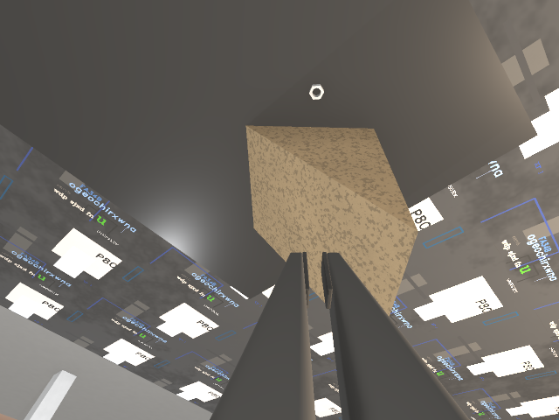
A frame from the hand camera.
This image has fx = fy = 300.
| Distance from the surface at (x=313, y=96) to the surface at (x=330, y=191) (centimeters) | 8.5 |
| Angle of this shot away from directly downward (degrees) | 37 |
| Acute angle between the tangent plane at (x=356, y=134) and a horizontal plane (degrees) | 90 |
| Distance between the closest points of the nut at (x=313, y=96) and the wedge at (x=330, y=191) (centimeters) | 2.3 |
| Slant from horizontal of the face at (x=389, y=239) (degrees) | 51 |
